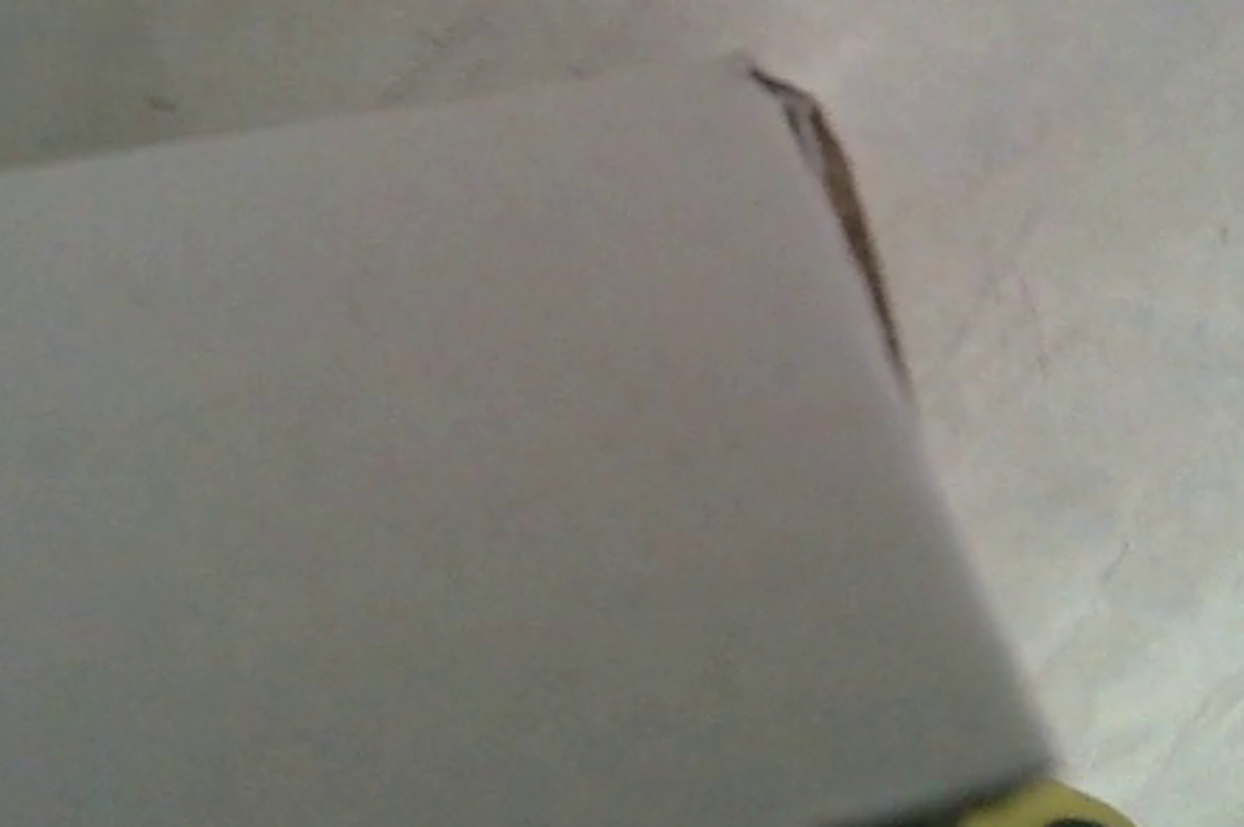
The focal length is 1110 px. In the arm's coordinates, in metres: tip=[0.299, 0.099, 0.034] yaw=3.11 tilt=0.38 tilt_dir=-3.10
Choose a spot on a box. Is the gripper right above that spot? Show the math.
Box: pixel (254, 493)
Spot straight below the gripper: (593, 542)
Gap right in the image ≈ -0.029 m
Gap up in the image ≈ 0.030 m
Image right, in the arm's axes = (cos(yaw), sin(yaw)) = (cos(3.11), sin(3.11)) = (-1.000, 0.032)
Image up, in the arm's axes = (-sin(yaw), cos(yaw)) = (-0.032, -1.000)
Move = gap right × image right + gap up × image up = -0.029 × (-1.000, 0.032) + 0.030 × (-0.032, -1.000) = (0.028, -0.031) m
Goal = tip + move = (0.299, 0.099) + (0.028, -0.031) = (0.327, 0.068) m
Distance to move = √(0.028² + (-0.031)²) = 0.042 m
Lined up (within 0.02 m)? 0.042 ≥ 0.02, so no
